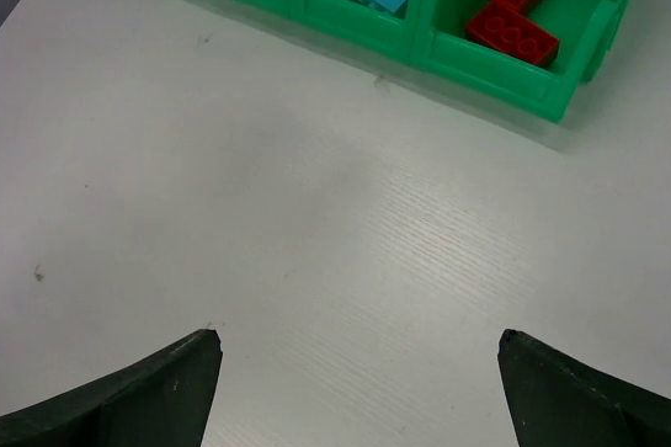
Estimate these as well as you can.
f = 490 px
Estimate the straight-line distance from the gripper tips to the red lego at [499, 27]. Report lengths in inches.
12.0 in
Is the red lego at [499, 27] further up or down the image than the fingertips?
up
